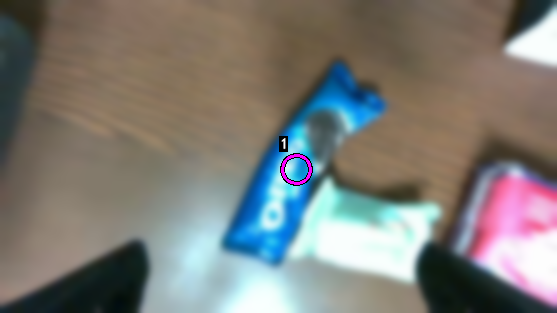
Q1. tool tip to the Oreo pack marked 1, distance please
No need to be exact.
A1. 6 inches.

